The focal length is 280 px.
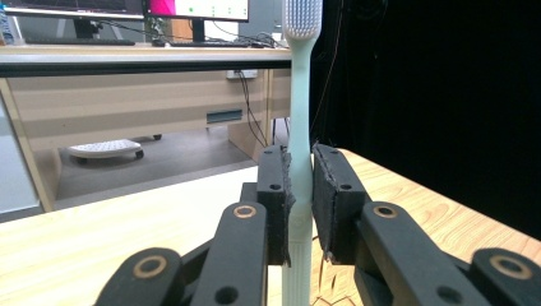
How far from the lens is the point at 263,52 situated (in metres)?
1.37

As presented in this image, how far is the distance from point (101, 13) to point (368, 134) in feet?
4.98

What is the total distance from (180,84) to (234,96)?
296 mm

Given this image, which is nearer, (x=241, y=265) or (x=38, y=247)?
(x=241, y=265)

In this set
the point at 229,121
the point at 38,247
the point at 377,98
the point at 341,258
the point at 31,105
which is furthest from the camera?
the point at 229,121

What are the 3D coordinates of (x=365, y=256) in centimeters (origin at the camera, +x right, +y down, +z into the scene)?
(2.5, 2.8, 7.4)

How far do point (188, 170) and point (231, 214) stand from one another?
1.69m

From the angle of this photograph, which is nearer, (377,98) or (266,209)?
(266,209)

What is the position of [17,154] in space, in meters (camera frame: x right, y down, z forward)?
(-1.005, 0.007, 1.089)

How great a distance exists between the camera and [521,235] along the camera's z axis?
34.9 centimetres

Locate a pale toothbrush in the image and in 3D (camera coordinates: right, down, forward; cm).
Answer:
(299, 128), at (1.0, -0.9, 10.1)

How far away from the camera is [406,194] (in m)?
0.43

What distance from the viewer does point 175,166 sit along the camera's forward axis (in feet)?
5.67

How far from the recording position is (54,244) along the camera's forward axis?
1.004 feet

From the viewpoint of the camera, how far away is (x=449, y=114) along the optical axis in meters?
1.08

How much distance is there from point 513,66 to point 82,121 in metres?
1.64

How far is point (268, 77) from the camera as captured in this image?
61.30 inches

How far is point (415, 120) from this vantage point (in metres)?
1.22
